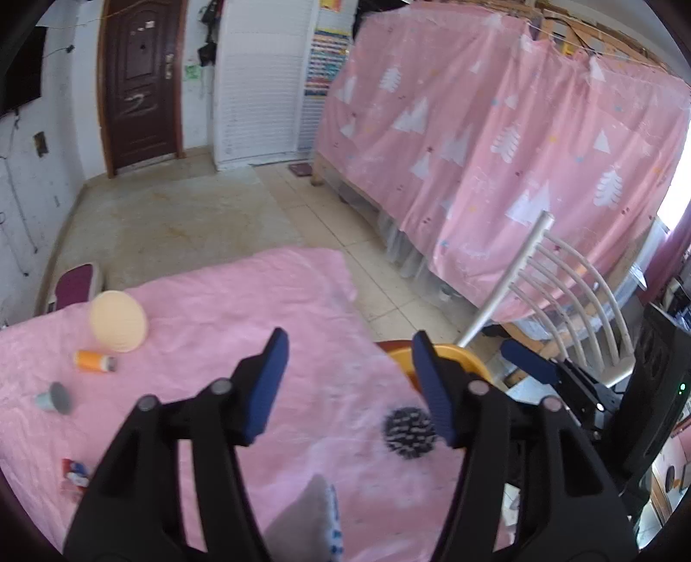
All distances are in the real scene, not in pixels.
- Now find how far the spot at pixel (245, 309) is from the spot at pixel (426, 372). Answer in a sentence.
- Taking depth into account, the spot at pixel (426, 372) and the spot at pixel (245, 309) are 20.4 cm apart.
- Now find how far the spot at pixel (515, 225) is from the spot at pixel (222, 351). Answer in a sentence.
- Taking depth into account, the spot at pixel (222, 351) and the spot at pixel (515, 225) are 113.4 cm apart.
- Now find how far the spot at pixel (395, 212) is from the spot at pixel (163, 234). Answer in a sentence.
- Taking depth into account, the spot at pixel (163, 234) and the spot at pixel (395, 212) are 142.3 cm apart.
- Say the depth of the spot at pixel (245, 309). Answer in a sentence.
- The spot at pixel (245, 309) has a depth from the camera of 25.0 cm.
- From where the camera is, is the spot at pixel (515, 225) the more distant one compared to the spot at pixel (426, 372)?
- yep
